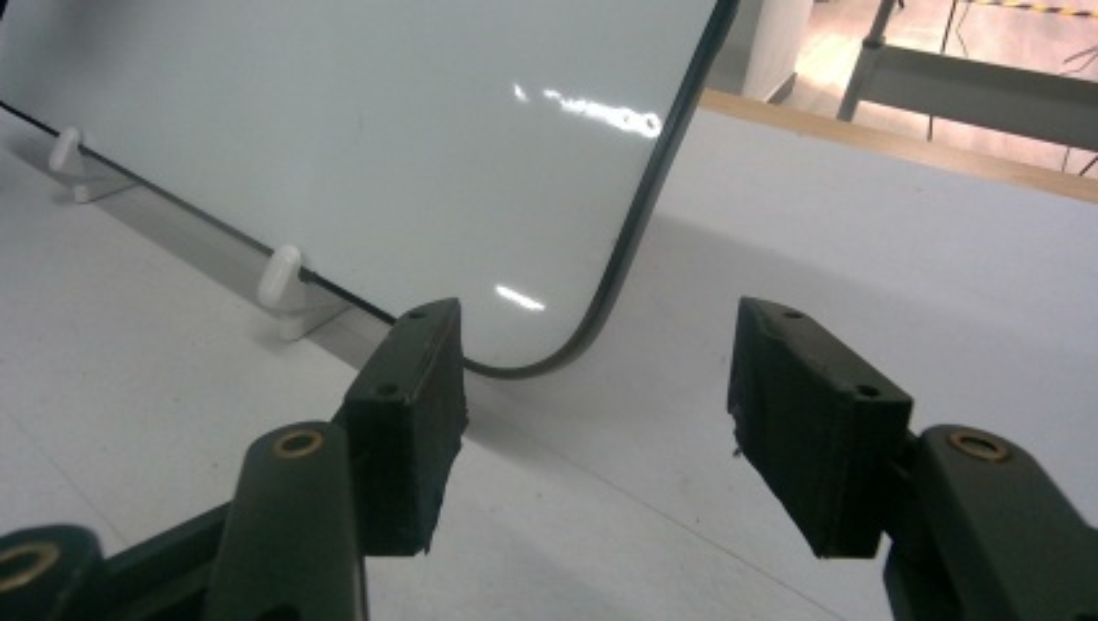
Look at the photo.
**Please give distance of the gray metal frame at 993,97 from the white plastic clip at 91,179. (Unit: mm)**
1676 mm

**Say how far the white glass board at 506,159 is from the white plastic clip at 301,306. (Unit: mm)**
95 mm

